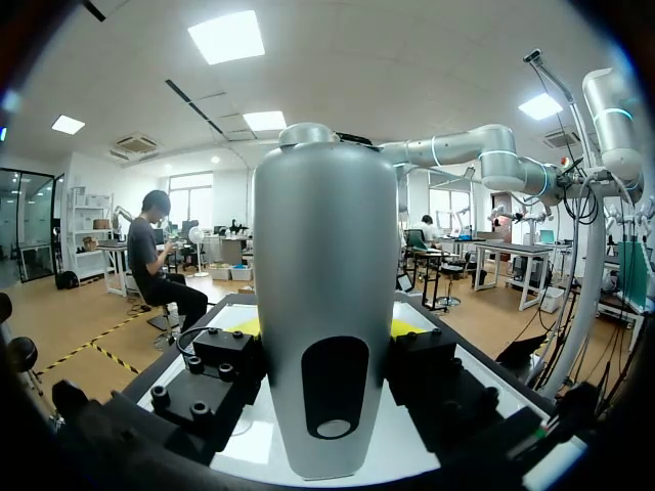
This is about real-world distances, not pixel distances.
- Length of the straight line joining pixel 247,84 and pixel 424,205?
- 4.71m.
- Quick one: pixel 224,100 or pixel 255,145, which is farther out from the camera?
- Pixel 255,145.
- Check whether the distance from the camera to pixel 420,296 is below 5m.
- Yes.
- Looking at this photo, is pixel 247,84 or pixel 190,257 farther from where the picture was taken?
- Pixel 190,257.
